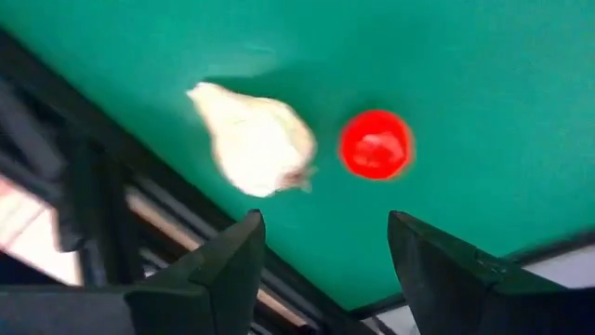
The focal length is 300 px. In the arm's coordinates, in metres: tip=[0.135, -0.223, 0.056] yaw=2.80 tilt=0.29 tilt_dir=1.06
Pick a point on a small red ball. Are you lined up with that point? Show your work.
Small red ball: pixel (374, 144)
Where the gripper would land: (325, 136)
Error right in the picture ≈ 0.021 m
Error up in the picture ≈ 0.011 m (measured in the arm's xy plane; from this camera angle, the point appears below the landing spot)
Picture right, in the arm's axes = (cos(yaw), sin(yaw)) = (cos(2.80), sin(2.80)) = (-0.942, 0.335)
Picture up, in the arm's axes = (-sin(yaw), cos(yaw)) = (-0.335, -0.942)
Move = error right · picture right + error up · picture up = 0.021 · (-0.942, 0.335) + 0.011 · (-0.335, -0.942) = (-0.023, -0.003) m
Target = tip + move = (0.135, -0.223) + (-0.023, -0.003) = (0.112, -0.226) m
Distance to move = √((-0.023)² + (-0.003)²) = 0.023 m
Lined up (within 0.02 m)? 0.023 ≥ 0.02, so no
